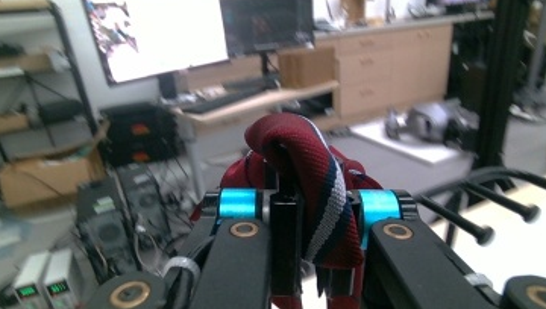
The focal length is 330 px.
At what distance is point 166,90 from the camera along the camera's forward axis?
159.7 centimetres

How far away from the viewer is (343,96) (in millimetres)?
2928

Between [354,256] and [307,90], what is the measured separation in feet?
5.086

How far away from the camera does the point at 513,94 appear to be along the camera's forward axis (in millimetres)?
1285

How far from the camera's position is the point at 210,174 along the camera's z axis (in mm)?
2362

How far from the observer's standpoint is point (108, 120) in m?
2.404

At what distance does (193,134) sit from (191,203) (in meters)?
0.462

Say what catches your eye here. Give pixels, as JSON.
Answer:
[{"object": "tie", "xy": [296, 144]}]

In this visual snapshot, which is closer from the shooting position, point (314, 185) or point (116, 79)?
point (314, 185)

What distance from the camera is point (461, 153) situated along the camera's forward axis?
2.235m

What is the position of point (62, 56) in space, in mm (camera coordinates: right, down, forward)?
(-1519, -707, 2365)

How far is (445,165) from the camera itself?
2125 mm

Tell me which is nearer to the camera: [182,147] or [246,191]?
[246,191]

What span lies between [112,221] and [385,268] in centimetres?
138.5

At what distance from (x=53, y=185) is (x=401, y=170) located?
2196 mm

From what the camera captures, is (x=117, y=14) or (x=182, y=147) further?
(x=182, y=147)

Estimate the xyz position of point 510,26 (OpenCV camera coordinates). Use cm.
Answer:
(84.1, -45.4, 118.1)

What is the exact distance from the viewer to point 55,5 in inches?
89.04
